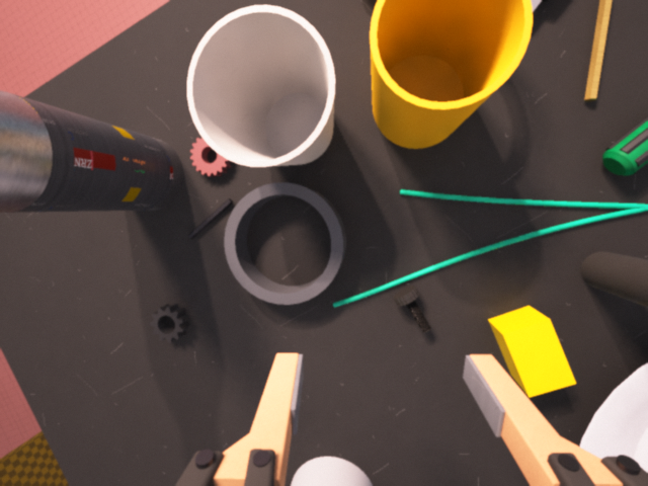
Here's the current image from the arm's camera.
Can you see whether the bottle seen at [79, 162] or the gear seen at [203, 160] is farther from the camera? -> the gear
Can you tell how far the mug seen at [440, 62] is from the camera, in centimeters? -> 23.8 cm
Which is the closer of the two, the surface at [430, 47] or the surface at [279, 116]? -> the surface at [430, 47]
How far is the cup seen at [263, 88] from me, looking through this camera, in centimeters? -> 23.7 cm
